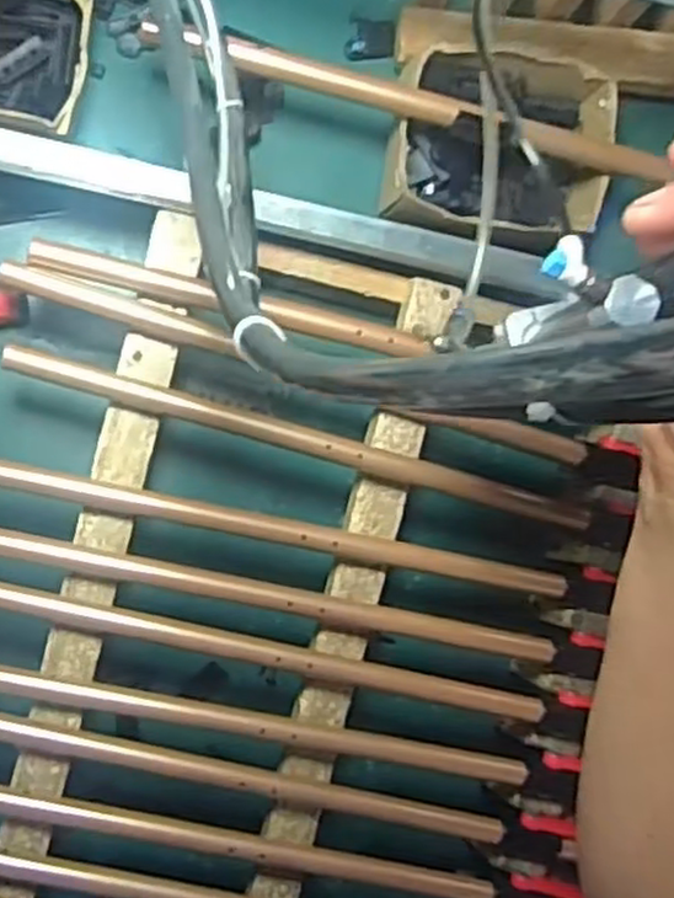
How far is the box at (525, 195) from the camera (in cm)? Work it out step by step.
Edges: (388, 176), (602, 176)
True span ~ 14.0 cm
Span in the image = 602 - 388 = 214 px
Focal length ~ 870 px
Distance = focal length * true span / span in the image = 870 * 14.0 / 214 = 56.9 cm
